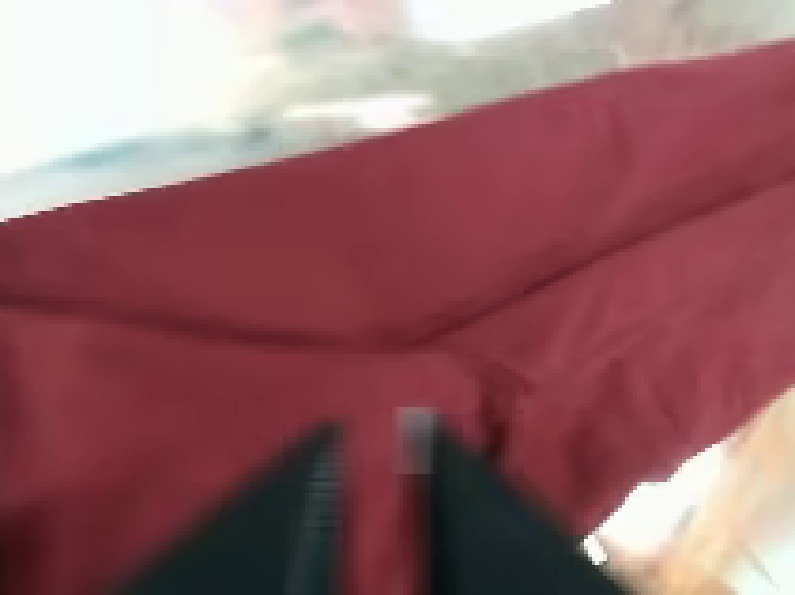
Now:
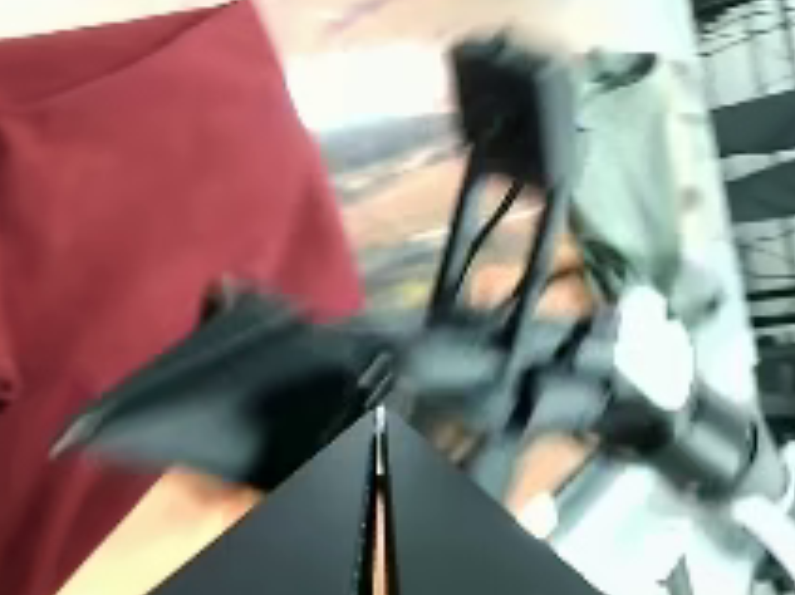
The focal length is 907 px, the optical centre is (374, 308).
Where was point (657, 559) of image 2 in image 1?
out of view
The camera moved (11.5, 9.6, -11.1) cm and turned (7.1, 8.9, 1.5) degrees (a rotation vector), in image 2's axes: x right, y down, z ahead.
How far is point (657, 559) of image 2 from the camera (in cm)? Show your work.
In image 1: out of view, so can't triangulate
Depth by eye ≈ 91.3 cm
